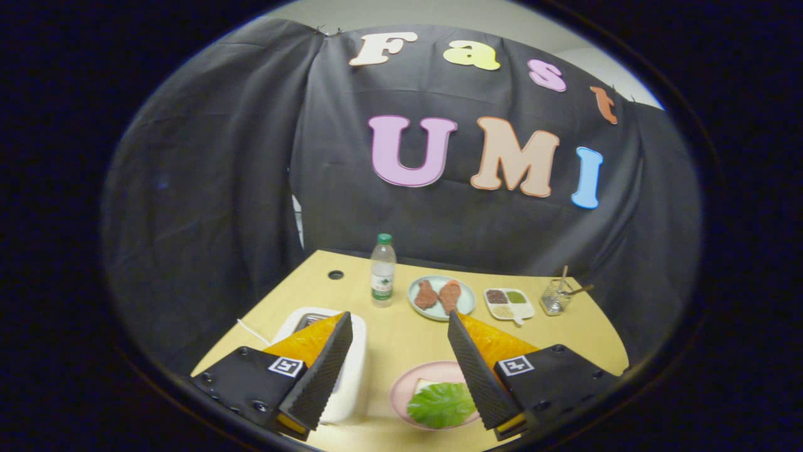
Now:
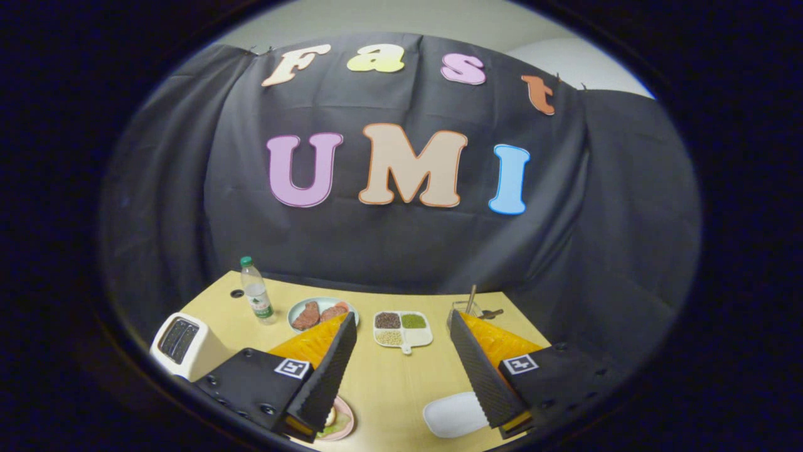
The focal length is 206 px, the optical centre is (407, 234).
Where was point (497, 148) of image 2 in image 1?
[579, 150]
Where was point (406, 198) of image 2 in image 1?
[510, 186]
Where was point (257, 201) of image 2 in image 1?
[356, 178]
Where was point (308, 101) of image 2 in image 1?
[412, 85]
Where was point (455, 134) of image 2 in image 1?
[549, 134]
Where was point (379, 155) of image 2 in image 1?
[491, 145]
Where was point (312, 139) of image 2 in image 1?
[424, 122]
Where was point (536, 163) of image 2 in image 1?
[606, 166]
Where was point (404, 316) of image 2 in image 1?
[507, 293]
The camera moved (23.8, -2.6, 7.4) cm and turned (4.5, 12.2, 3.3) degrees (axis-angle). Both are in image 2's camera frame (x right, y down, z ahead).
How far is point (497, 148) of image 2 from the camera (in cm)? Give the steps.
In image 1: (579, 150)
Lens distortion: too large to triangulate
Depth by eye ≈ 69.6 cm
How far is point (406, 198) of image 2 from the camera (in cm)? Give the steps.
In image 1: (510, 186)
Lens distortion: too large to triangulate
Depth by eye ≈ 72.7 cm
